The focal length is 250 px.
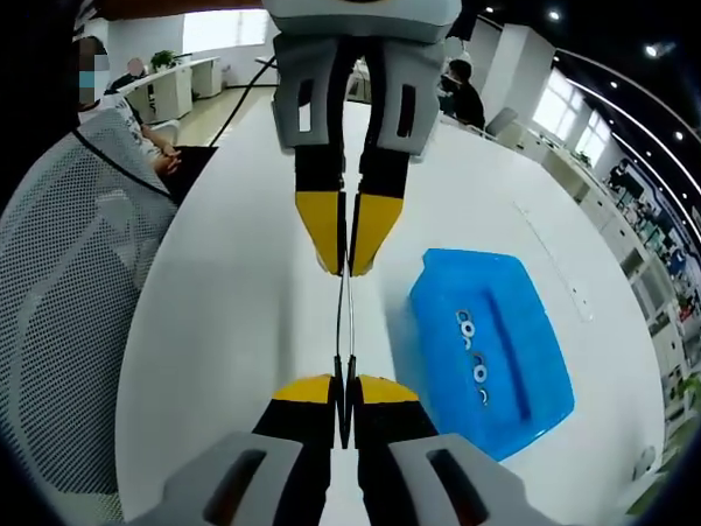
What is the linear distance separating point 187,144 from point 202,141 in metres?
0.17

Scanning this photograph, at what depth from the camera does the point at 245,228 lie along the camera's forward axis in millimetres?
241

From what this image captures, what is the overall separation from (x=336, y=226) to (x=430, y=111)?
0.07 metres

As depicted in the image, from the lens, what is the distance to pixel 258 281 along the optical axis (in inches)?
8.04

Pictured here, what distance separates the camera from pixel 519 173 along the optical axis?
592 mm

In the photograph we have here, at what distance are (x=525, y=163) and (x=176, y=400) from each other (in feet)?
3.62

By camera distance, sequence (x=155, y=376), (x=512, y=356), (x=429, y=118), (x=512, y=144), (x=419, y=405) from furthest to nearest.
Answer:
(x=512, y=144), (x=512, y=356), (x=155, y=376), (x=429, y=118), (x=419, y=405)

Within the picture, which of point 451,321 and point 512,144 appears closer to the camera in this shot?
point 451,321

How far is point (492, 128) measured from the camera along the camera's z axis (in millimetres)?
1732

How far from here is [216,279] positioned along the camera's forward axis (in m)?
0.20

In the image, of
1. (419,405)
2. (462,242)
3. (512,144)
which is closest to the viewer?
(419,405)

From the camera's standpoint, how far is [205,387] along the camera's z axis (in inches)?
5.40

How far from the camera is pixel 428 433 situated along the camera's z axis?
2.35 inches

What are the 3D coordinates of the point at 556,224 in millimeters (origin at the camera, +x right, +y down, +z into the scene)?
(494, -94, 432)

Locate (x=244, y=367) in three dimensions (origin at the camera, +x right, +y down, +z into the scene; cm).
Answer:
(-7.6, 7.5, 15.5)

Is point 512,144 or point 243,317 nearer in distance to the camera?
point 243,317

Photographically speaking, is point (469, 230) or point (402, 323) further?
point (469, 230)

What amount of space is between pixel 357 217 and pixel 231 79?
487.4 centimetres

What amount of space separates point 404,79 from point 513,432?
269mm

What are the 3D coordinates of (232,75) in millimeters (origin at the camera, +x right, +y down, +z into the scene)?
(-2057, -3312, 3029)

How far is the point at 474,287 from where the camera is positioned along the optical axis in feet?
0.79

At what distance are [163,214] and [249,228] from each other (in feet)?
0.39

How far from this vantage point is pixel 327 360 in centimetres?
17.2
